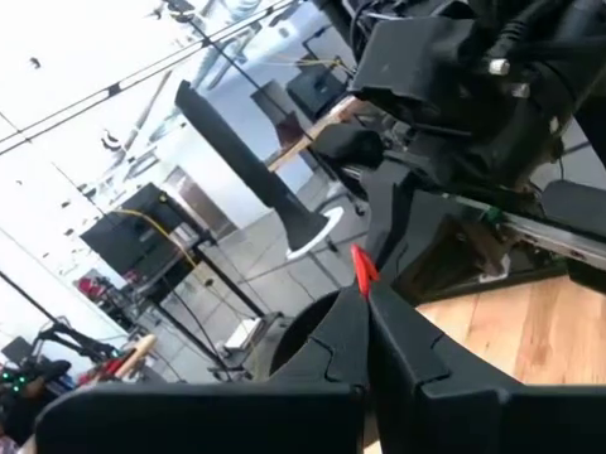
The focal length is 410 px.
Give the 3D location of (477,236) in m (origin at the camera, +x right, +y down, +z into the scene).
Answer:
(0.078, 0.004, 0.178)

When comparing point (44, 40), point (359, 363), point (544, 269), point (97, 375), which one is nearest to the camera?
point (359, 363)

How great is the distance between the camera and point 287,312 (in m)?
3.295

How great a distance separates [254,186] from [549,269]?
1.674 metres

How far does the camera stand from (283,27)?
14.865 feet

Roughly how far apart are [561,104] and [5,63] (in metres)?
4.160

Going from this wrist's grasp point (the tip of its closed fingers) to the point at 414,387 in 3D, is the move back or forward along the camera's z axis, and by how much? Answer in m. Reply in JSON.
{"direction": "back", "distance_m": 0.046}

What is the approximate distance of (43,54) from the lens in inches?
136.05

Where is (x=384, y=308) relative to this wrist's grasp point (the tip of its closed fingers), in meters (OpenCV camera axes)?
(0.000, -0.003, -0.023)

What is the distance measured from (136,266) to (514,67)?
277.1 cm

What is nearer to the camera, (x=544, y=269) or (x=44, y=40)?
(x=544, y=269)

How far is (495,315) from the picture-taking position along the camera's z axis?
59.3 centimetres

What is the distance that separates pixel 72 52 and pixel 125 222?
1904mm

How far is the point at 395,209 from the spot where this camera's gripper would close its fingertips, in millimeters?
102

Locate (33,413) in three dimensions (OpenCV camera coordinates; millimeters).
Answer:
(-1781, 1236, 2802)

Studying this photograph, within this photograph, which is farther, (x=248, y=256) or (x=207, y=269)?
(x=248, y=256)

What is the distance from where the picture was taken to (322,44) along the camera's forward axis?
453.2cm

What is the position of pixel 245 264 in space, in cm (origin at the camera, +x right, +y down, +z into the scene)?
(-65.1, 43.0, 476.3)

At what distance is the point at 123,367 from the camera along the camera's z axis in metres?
2.251

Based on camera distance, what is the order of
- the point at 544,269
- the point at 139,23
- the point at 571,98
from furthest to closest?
the point at 139,23, the point at 544,269, the point at 571,98

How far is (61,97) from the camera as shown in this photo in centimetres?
360.1

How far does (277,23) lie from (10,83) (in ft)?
8.422

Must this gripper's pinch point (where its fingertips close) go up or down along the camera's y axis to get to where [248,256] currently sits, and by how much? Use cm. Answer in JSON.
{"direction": "down", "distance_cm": 32.5}

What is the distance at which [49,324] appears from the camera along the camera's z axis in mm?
2907

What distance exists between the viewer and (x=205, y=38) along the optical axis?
4183 millimetres

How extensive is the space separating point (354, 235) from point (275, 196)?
5.101 feet

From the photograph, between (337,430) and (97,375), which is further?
(97,375)
